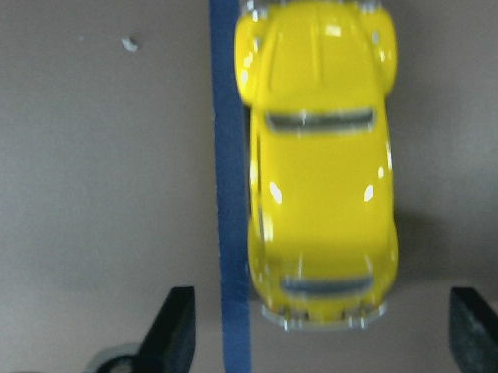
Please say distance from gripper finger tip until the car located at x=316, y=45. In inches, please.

roughly 3.5 inches

